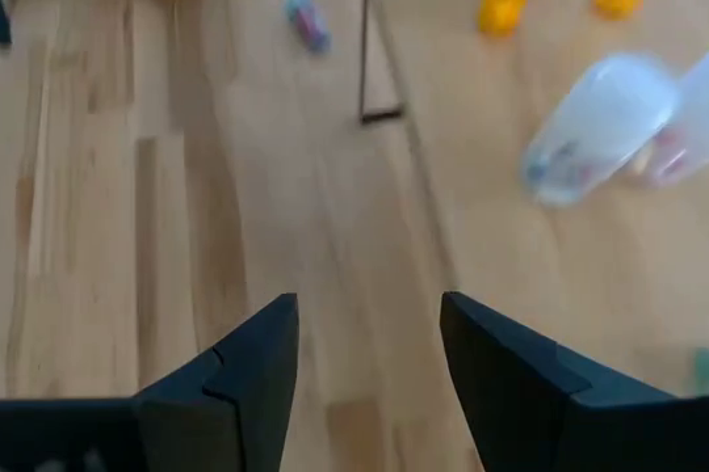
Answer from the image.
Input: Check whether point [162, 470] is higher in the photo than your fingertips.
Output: No.
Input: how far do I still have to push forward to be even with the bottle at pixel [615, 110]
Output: Around 0.052 metres.
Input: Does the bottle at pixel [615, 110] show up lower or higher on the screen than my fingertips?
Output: Higher.
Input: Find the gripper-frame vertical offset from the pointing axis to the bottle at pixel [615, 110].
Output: Up 0.046 metres.
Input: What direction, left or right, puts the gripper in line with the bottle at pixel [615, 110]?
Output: Right.
